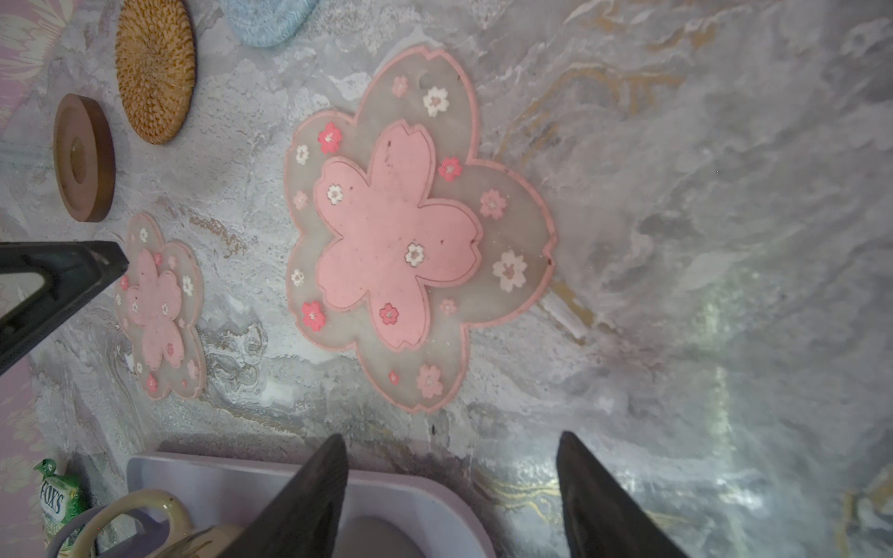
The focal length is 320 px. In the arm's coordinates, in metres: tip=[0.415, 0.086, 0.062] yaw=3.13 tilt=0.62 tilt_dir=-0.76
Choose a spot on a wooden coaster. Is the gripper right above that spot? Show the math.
Wooden coaster: pixel (82, 134)
Where the gripper would land: (495, 389)
Gap right in the image ≈ -0.393 m
Gap up in the image ≈ 0.155 m
Image right, in the arm's axes = (cos(yaw), sin(yaw)) = (cos(3.13), sin(3.13)) = (-1.000, 0.012)
Image up, in the arm's axes = (-sin(yaw), cos(yaw)) = (-0.012, -1.000)
Move = gap right · image right + gap up · image up = -0.393 · (-1.000, 0.012) + 0.155 · (-0.012, -1.000) = (0.391, -0.160) m
New position = tip + move = (0.415, 0.086) + (0.391, -0.160) = (0.806, -0.074) m
Length of the move = √(0.391² + (-0.160)²) = 0.422 m
Lined up (within 0.02 m)? 0.422 ≥ 0.02, so no
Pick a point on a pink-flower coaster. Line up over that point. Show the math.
Pink-flower coaster: pixel (420, 258)
Where the gripper would land: (495, 389)
Gap right in the image ≈ -0.037 m
Gap up in the image ≈ 0.053 m
Image right, in the arm's axes = (cos(yaw), sin(yaw)) = (cos(3.13), sin(3.13)) = (-1.000, 0.012)
Image up, in the arm's axes = (-sin(yaw), cos(yaw)) = (-0.012, -1.000)
Move = gap right · image right + gap up · image up = -0.037 · (-1.000, 0.012) + 0.053 · (-0.012, -1.000) = (0.036, -0.053) m
New position = tip + move = (0.415, 0.086) + (0.036, -0.053) = (0.451, 0.033) m
Length of the move = √(0.036² + (-0.053)²) = 0.064 m
Lined up already (within 0.02 m)? 0.064 ≥ 0.02, so no
